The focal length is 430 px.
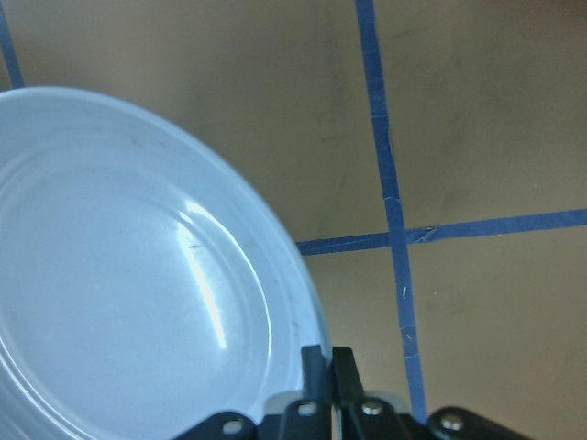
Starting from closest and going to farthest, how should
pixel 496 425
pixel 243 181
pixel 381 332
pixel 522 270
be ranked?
pixel 496 425 < pixel 243 181 < pixel 522 270 < pixel 381 332

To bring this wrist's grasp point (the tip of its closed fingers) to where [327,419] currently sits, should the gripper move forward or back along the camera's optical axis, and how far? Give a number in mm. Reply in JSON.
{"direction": "back", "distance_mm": 50}

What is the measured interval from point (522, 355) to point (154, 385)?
0.729 feet

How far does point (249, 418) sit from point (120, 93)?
24.5 cm

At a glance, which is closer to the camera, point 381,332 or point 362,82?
point 362,82

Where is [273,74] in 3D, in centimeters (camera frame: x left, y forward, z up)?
(1.3, 26.2, 8.9)

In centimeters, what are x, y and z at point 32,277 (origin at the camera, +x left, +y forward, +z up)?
(11.7, 18.9, -2.5)

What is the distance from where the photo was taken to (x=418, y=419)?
29.8 centimetres

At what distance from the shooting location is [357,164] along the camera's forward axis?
265 mm

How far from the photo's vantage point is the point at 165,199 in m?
0.179

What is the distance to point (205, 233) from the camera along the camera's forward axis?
0.598 ft

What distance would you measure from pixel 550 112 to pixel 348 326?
0.179 metres

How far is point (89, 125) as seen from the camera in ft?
0.517

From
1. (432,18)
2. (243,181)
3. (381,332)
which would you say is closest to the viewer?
(243,181)

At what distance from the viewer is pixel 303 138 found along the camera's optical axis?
268mm

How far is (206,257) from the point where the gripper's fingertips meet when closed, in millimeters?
69

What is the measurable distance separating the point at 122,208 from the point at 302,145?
0.408 feet

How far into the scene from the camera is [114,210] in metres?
0.181

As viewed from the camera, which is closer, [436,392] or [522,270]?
[522,270]

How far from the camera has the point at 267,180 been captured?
0.279 metres

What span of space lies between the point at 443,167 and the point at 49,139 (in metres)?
0.204

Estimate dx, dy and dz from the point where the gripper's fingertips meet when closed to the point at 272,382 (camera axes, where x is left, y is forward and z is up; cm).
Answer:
(2.1, 2.2, -1.2)

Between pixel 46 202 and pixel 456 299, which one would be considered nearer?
pixel 46 202

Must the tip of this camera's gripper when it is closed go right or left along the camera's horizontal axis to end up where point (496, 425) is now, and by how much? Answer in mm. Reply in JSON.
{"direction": "right", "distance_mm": 38}

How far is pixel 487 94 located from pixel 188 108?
18.2 cm

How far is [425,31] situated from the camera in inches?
9.42

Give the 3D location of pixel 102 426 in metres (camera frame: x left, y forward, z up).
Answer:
(0.092, 0.203, -0.099)
